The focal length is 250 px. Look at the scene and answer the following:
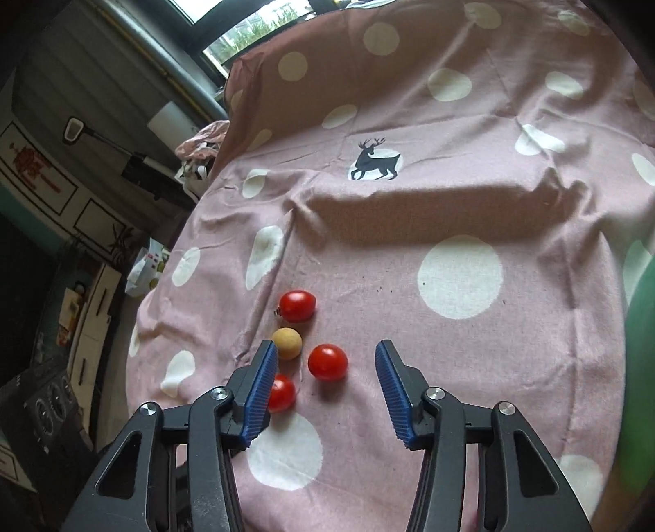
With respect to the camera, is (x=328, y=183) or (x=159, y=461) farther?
(x=328, y=183)

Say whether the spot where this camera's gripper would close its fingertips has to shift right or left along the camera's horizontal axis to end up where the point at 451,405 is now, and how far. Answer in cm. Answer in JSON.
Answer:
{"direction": "right", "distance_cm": 4.0}

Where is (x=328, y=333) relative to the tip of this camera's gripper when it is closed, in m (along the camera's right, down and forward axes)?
(0.001, 0.006, 0.073)

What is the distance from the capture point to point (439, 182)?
181 millimetres

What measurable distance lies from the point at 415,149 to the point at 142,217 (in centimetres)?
227.0

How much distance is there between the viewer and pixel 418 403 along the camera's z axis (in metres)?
0.073

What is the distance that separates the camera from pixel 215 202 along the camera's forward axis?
415 millimetres

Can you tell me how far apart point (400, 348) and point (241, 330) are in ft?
0.428

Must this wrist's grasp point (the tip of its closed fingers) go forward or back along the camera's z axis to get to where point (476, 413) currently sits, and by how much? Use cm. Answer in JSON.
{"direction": "back", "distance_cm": 6.1}

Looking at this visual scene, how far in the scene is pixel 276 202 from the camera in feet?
1.039

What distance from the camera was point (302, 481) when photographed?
0.476 feet

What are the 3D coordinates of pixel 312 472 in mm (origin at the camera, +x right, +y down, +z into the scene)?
(-11, 141, 147)

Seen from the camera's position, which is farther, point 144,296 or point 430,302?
point 144,296

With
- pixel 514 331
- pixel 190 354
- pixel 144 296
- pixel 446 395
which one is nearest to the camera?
pixel 446 395

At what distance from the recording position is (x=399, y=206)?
20.0 cm

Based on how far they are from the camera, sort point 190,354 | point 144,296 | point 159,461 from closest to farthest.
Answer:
point 159,461, point 190,354, point 144,296

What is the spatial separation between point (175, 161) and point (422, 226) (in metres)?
1.333

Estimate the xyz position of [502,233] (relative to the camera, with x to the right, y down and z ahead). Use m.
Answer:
(0.139, -0.038, 0.163)

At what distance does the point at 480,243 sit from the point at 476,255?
1.2 centimetres

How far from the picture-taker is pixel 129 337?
1.294 meters

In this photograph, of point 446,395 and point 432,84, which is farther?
point 432,84

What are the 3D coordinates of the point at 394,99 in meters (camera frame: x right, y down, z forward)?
(0.103, -0.279, 0.304)

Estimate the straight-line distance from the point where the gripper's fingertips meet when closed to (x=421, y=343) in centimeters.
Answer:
7.4

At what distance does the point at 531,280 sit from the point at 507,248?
0.110 ft

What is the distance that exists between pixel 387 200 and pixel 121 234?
7.823 ft

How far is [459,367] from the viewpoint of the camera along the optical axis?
14.2cm

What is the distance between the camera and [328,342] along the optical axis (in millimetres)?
198
